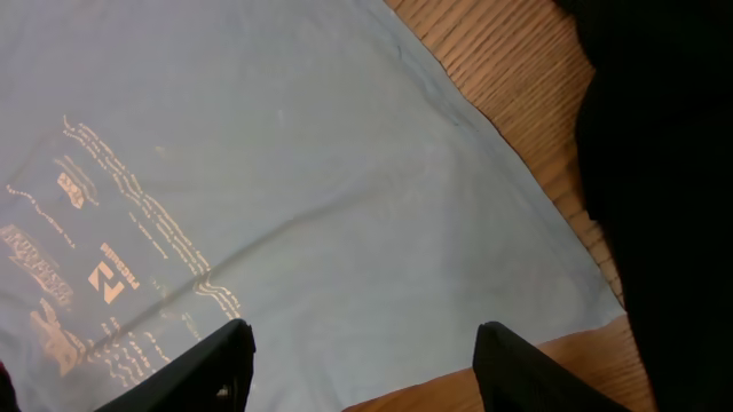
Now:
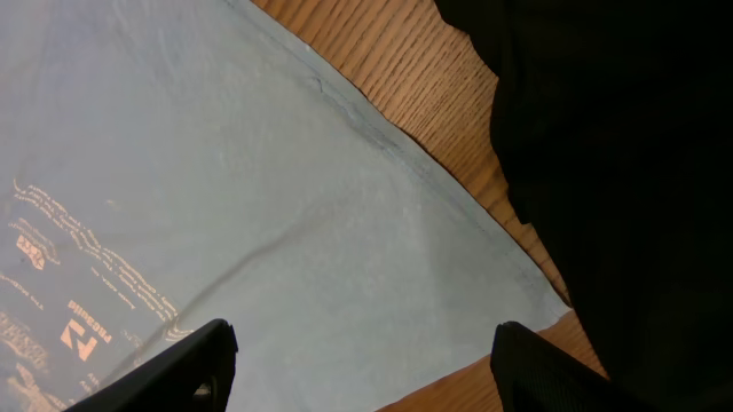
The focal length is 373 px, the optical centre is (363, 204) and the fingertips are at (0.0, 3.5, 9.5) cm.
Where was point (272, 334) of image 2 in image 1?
[303, 302]
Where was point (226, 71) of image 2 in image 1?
[301, 28]
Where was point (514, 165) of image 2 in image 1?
[592, 159]
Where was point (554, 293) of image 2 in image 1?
[612, 295]
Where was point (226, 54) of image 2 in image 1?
[305, 11]
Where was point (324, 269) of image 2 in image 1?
[368, 243]
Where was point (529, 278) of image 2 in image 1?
[586, 277]
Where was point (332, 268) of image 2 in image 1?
[377, 242]
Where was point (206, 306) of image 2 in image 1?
[241, 265]
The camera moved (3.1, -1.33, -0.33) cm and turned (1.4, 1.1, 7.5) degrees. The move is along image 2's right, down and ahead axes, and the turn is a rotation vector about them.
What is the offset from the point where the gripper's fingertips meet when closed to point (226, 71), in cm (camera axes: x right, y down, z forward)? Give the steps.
In image 1: (301, 28)
Lens distortion: small
Corrected for the turn = (301, 28) rotated by (-1.4, -1.1, -7.5) degrees = (273, 48)
Shift in x = 273 - 226 = 47 px
Pixels from centre = 273 - 363 = -90 px
Depth = (focal length · move right - pixels from centre · move ahead) / shift = (373 · 3.1 - (-90) · (-0.33)) / 47 = (1156.3 - 29.7) / 47 = 1126.6 / 47 = 24.0 cm
Right of the camera = (x - centre x) · depth / focal length = (226 - 363) · 24.0 / 373 = -8.8 cm
Down from the camera = (y - centre y) · depth / focal length = (71 - 204) · 24.0 / 373 = -8.6 cm
From the fingertips = (right, down, depth) - fingertips = (-8.8, -8.6, 24.0) - (0.0, 3.5, 9.5) = (-8.8, -12.1, 14.5) cm
Would closing now pinch that exact spot? no
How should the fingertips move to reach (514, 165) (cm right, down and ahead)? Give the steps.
In image 1: (592, 159)
Lens distortion: small
Corrected for the turn = (592, 159) rotated by (-1.4, -1.1, -7.5) degrees = (574, 140)
Shift in x = 574 - 514 = 60 px
Pixels from centre = 574 - 363 = 211 px
Depth = (focal length · move right - pixels from centre · move ahead) / shift = (373 · 3.1 - 211 · (-0.33)) / 60 = (1156.3 - (-69.63)) / 60 = 1225.93 / 60 = 20.4 cm
Right of the camera = (x - centre x) · depth / focal length = (514 - 363) · 20.4 / 373 = 8.3 cm
Down from the camera = (y - centre y) · depth / focal length = (165 - 204) · 20.4 / 373 = -2.1 cm
From the fingertips = (right, down, depth) - fingertips = (8.3, -2.1, 20.4) - (0.0, 3.5, 9.5) = (8.3, -5.6, 10.9) cm
Would closing now pinch that exact spot? no
